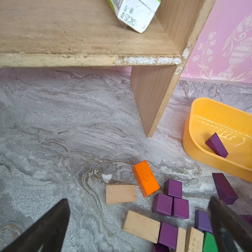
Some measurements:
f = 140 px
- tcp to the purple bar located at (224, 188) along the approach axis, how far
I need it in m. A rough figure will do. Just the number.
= 0.16
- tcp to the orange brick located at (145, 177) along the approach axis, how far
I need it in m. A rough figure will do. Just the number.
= 0.14
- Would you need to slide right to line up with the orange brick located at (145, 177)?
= yes
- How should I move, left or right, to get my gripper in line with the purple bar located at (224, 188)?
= right
